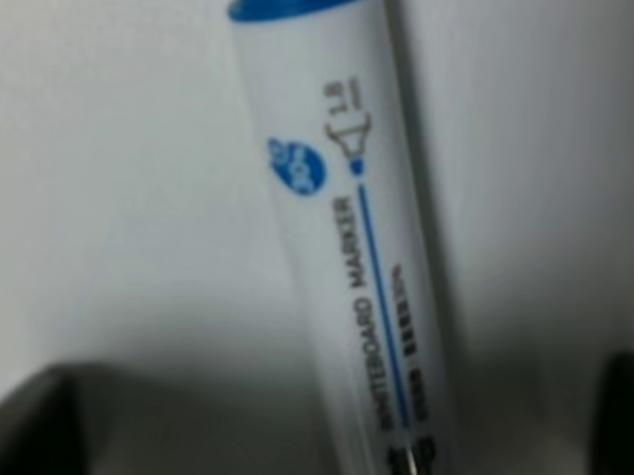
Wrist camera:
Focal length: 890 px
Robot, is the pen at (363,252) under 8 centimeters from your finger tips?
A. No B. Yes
B.
